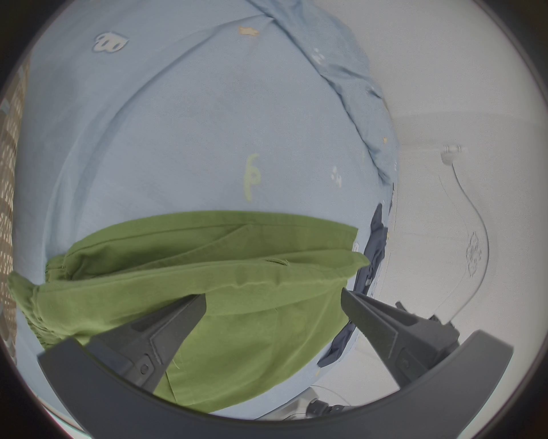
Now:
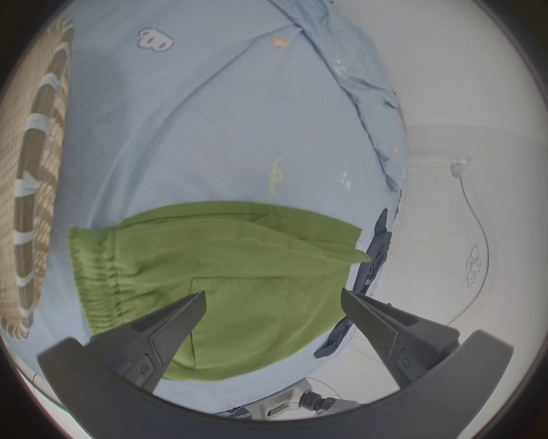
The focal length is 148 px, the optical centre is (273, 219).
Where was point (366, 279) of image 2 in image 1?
[365, 280]
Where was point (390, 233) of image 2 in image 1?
[386, 228]
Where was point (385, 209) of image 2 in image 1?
[380, 204]
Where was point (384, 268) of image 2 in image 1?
[383, 265]
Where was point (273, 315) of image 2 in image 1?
[265, 339]
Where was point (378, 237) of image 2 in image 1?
[375, 234]
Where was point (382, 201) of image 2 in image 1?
[375, 196]
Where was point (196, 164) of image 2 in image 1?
[147, 170]
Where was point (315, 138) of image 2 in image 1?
[298, 130]
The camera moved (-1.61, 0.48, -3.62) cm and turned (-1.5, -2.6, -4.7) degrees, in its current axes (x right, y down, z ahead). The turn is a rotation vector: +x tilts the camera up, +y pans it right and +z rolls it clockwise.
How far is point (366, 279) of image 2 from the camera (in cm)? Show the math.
Same point in image 1: (365, 280)
Lens distortion: too large to triangulate
Depth by eye: about 53.8 cm
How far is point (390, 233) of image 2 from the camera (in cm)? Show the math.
Same point in image 1: (386, 228)
Lens distortion: too large to triangulate
Depth by eye: about 72.7 cm
